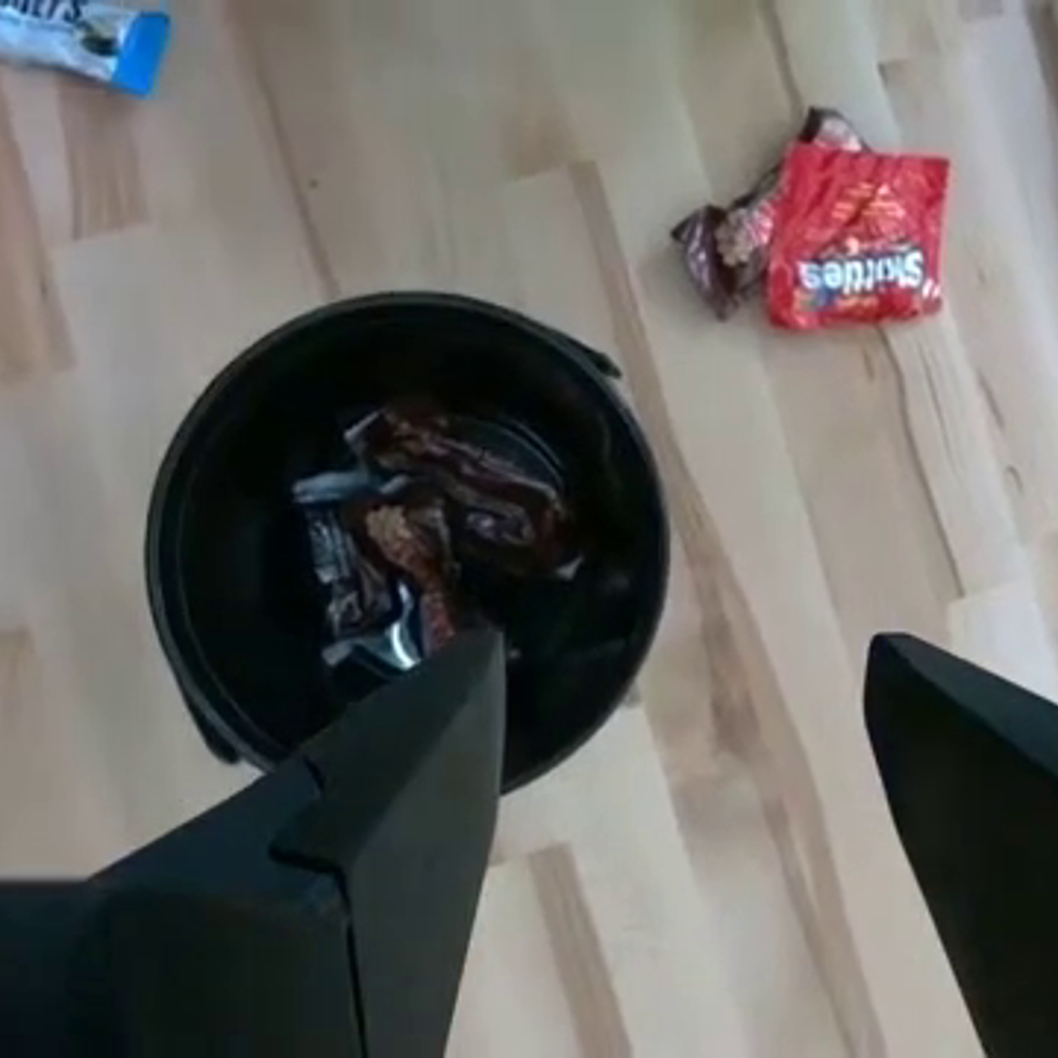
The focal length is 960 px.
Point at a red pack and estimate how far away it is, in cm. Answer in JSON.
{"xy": [853, 274], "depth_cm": 39.3}
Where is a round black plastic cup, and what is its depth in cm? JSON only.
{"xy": [383, 348], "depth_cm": 30.4}
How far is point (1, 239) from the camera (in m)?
0.369
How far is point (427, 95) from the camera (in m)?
0.391
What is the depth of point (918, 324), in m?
0.410
